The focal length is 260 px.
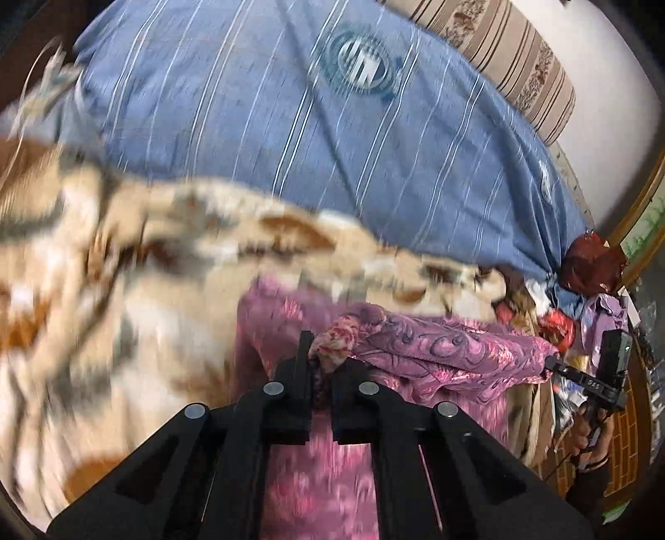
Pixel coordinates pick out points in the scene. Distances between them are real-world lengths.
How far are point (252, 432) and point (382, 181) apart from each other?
0.416 metres

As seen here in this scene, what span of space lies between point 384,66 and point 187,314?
44.1cm

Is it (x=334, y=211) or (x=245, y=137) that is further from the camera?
(x=334, y=211)

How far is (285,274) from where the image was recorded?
1.019 feet

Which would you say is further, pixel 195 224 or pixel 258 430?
pixel 195 224

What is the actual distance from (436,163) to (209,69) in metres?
0.413

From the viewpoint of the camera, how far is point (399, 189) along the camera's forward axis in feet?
1.369

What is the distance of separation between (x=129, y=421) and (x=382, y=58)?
55.1cm

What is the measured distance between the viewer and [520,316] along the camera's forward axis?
52.0 centimetres

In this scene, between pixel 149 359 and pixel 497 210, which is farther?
pixel 497 210

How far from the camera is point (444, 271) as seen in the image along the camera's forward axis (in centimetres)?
48.7

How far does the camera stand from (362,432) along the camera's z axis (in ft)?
0.221

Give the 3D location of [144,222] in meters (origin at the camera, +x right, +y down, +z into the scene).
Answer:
(-0.201, -0.057, 0.236)

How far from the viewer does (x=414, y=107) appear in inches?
13.69

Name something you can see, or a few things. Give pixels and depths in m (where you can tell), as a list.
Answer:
- beige striped floral bolster (511, 53)
- blue white-striped quilt (332, 136): 0.354 m
- plush beige-and-brown patterned blanket (125, 269): 0.208 m

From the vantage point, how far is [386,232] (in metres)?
0.454

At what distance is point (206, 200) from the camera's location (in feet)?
1.030

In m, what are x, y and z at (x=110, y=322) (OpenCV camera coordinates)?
(-0.195, 0.046, 0.174)
